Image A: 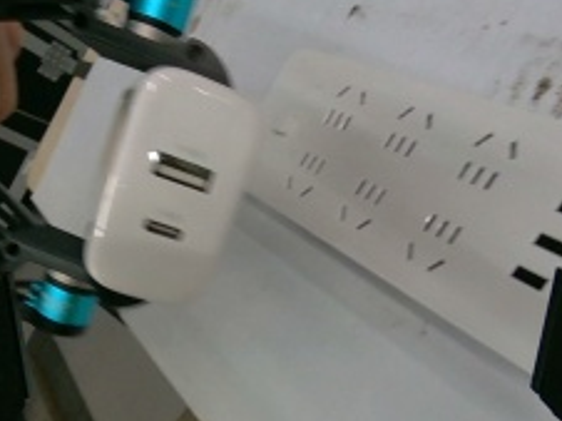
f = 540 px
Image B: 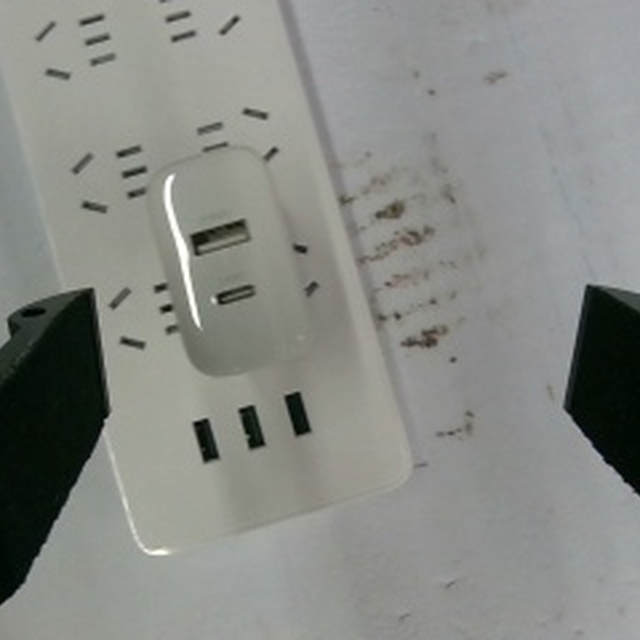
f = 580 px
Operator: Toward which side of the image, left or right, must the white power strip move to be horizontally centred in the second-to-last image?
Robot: left
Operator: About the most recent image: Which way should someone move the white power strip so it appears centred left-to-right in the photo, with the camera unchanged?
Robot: right
